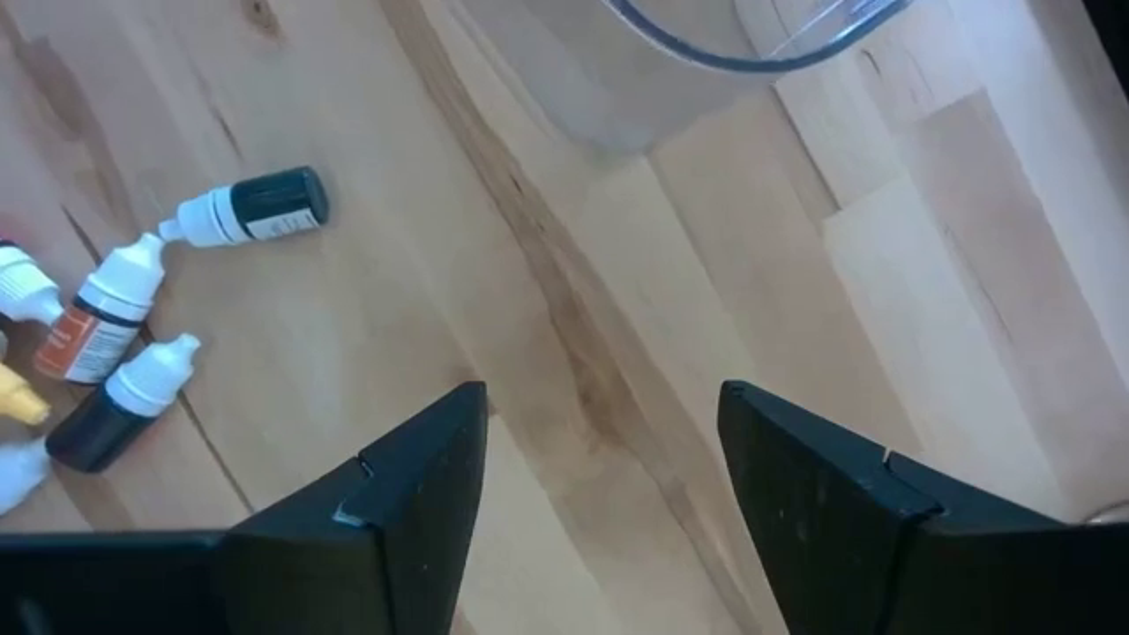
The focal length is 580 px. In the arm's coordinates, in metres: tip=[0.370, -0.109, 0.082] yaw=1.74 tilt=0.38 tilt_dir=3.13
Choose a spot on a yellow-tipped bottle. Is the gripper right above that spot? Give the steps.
Yellow-tipped bottle: pixel (32, 413)
Where the gripper would land: (574, 374)
Gap right in the image ≈ -0.160 m
Gap up in the image ≈ -0.008 m
Image right, in the arm's axes = (cos(yaw), sin(yaw)) = (cos(1.74), sin(1.74)) = (-0.168, 0.986)
Image up, in the arm's axes = (-sin(yaw), cos(yaw)) = (-0.986, -0.168)
Move = gap right × image right + gap up × image up = -0.160 × (-0.168, 0.986) + (-0.008) × (-0.986, -0.168) = (0.035, -0.156) m
New position = tip + move = (0.370, -0.109) + (0.035, -0.156) = (0.405, -0.265) m
Distance to move = √(0.035² + (-0.156)²) = 0.160 m
Lined up (within 0.02 m)? 0.160 ≥ 0.02, so no
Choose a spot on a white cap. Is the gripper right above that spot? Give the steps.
White cap: pixel (143, 385)
Where the gripper would land: (574, 374)
Gap right in the image ≈ -0.132 m
Gap up in the image ≈ -0.001 m
Image right, in the arm's axes = (cos(yaw), sin(yaw)) = (cos(1.74), sin(1.74)) = (-0.168, 0.986)
Image up, in the arm's axes = (-sin(yaw), cos(yaw)) = (-0.986, -0.168)
Move = gap right × image right + gap up × image up = -0.132 × (-0.168, 0.986) + (-0.001) × (-0.986, -0.168) = (0.023, -0.130) m
New position = tip + move = (0.370, -0.109) + (0.023, -0.130) = (0.393, -0.239) m
Distance to move = √(0.023² + (-0.130)²) = 0.132 m
Lined up (within 0.02 m)? 0.132 ≥ 0.02, so no
